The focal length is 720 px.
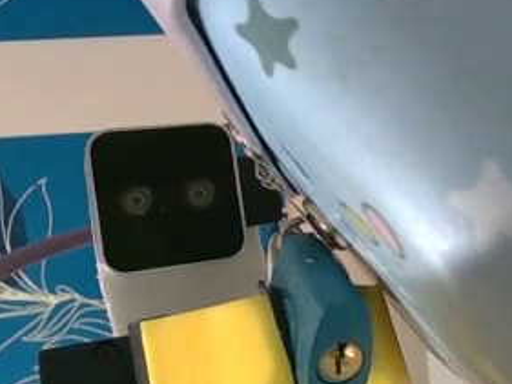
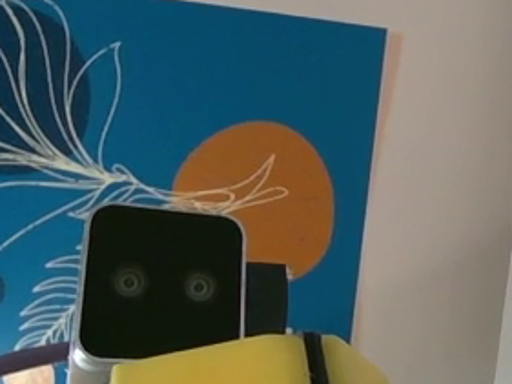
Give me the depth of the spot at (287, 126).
approx. 70.7 cm

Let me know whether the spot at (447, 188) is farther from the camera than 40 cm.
yes

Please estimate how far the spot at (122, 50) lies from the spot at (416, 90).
approx. 28.5 cm

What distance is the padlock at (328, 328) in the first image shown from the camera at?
approx. 11.3 cm

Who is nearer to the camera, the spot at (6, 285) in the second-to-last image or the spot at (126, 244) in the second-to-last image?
the spot at (126, 244) in the second-to-last image

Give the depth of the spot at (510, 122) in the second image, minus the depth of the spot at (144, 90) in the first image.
-13.8 cm

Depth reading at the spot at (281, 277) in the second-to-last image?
approx. 12.7 cm

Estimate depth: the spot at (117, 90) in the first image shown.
approx. 82.7 cm

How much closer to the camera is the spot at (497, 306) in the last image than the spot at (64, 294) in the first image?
10.7 cm

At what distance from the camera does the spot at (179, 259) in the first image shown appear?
approx. 21.4 cm

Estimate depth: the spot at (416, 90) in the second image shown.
approx. 69.7 cm

